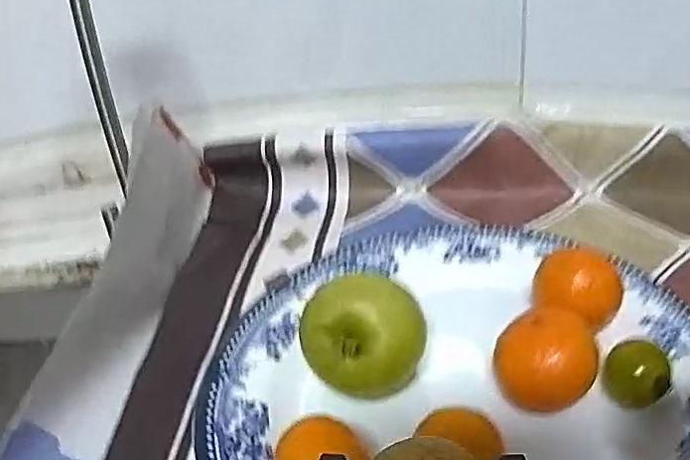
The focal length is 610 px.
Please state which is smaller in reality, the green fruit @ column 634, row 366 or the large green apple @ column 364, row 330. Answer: The green fruit
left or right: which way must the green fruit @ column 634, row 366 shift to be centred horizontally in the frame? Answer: Left
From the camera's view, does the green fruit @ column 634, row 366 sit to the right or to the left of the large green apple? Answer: Right
